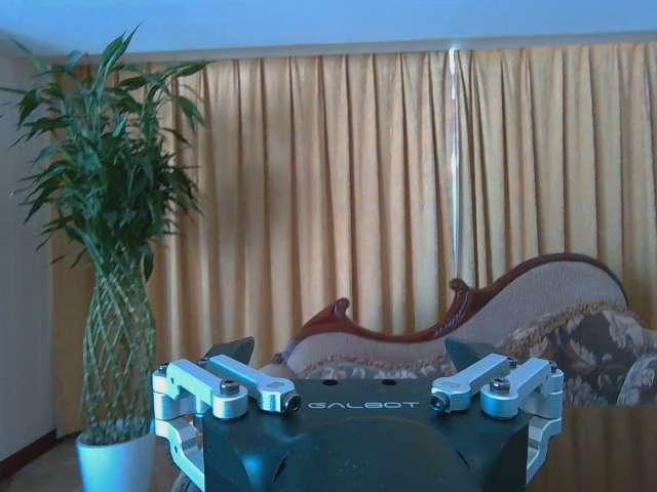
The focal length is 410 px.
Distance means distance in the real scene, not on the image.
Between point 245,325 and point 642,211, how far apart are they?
2.536 metres

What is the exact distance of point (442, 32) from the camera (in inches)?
83.49

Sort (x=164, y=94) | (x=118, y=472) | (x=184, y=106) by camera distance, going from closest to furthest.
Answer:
(x=118, y=472)
(x=184, y=106)
(x=164, y=94)

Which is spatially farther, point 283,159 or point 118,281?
point 283,159

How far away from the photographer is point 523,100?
2.493 m

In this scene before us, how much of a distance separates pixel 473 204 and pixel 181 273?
183.3cm

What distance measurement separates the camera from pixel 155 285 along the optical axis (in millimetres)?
2451

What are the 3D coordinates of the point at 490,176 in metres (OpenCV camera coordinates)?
(0.991, -0.459, 2.480)

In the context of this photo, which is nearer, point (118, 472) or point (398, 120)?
point (118, 472)

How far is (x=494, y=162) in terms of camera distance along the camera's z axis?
8.141 ft

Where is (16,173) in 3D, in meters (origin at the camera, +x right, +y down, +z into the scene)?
(-1.732, -0.431, 2.228)

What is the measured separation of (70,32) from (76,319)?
1.606 meters

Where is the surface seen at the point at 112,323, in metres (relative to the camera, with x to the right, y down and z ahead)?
(-0.956, 0.319, 1.775)

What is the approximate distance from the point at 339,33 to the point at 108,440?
7.420 feet

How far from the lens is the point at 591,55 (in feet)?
8.130

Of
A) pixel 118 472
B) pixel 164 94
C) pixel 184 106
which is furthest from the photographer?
pixel 164 94

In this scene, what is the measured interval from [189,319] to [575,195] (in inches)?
98.04

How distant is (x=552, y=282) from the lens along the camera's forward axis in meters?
1.872

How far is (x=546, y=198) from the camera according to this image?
248.4 centimetres

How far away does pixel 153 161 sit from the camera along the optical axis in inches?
72.10

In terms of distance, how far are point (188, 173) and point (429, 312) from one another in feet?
5.498

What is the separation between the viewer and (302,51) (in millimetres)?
2434
